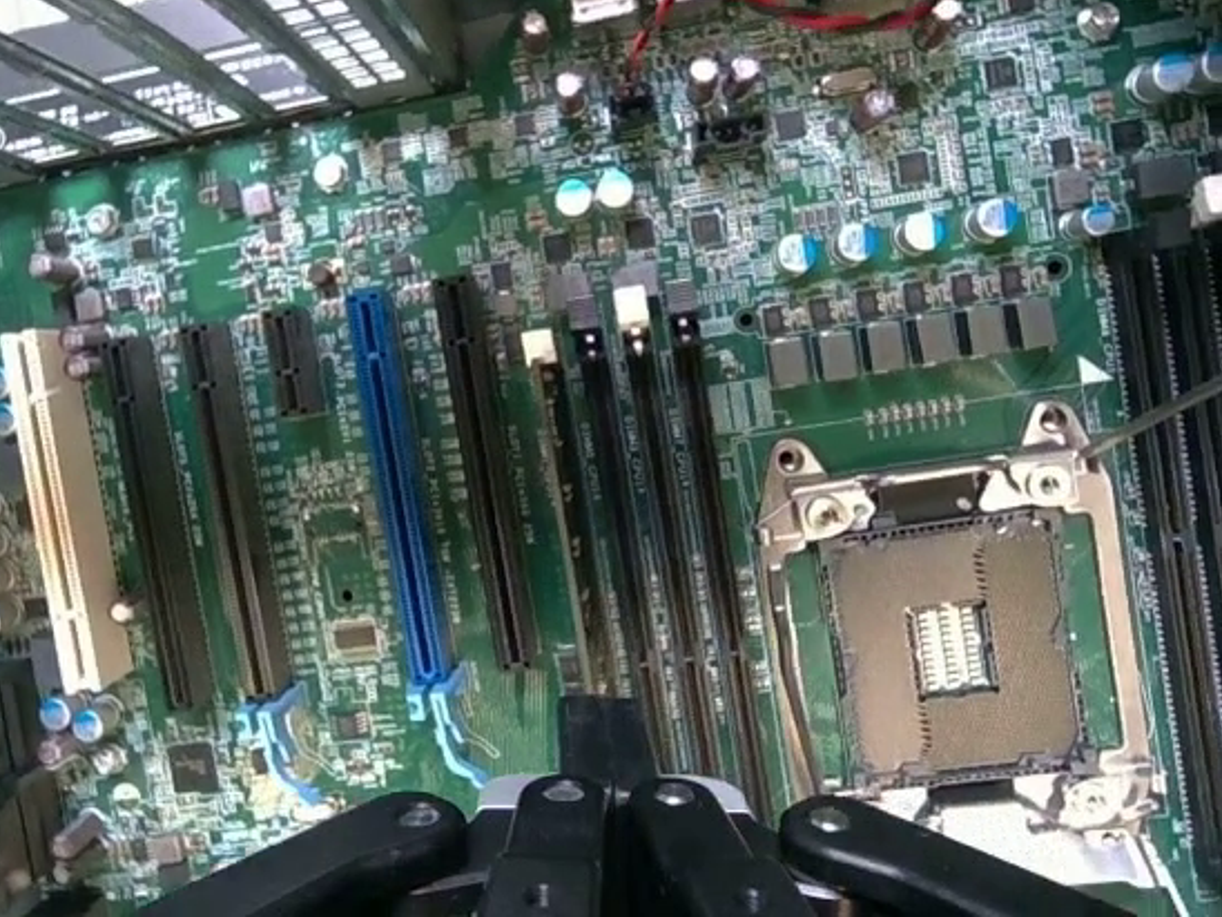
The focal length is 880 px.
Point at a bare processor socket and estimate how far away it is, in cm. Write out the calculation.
Location: (955, 636)
Edge pixels: (784, 676), (1131, 633)
Size in pixels = √((1131 − 784)² + (676 − 633)²) = 350 px
Real size ≈ 7.6 cm
Depth = focal length × real size ÷ size in pixels = 880 × 7.6 ÷ 350 = 19.1 cm
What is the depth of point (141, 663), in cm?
21.8
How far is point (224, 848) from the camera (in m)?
0.22
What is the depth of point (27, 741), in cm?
21.3
